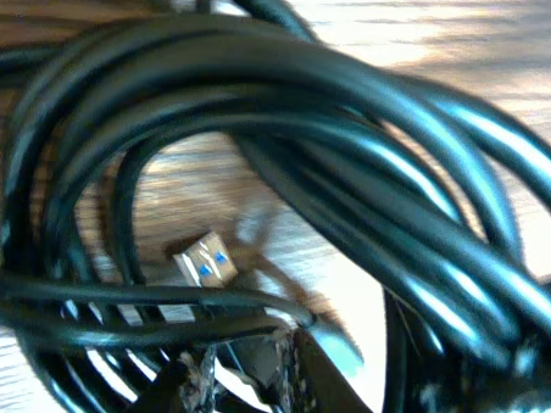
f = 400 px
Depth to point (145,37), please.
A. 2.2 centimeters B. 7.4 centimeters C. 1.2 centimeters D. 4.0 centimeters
B
